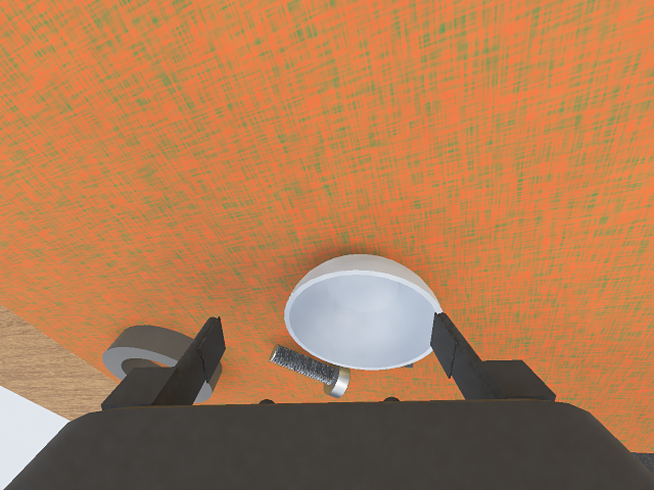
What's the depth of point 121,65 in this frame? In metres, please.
0.119

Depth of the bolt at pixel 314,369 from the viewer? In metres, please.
0.224

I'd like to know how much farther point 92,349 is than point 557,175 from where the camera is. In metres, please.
0.180

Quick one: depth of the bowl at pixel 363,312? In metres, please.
0.193

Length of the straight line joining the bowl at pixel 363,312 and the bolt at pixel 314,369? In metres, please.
0.076

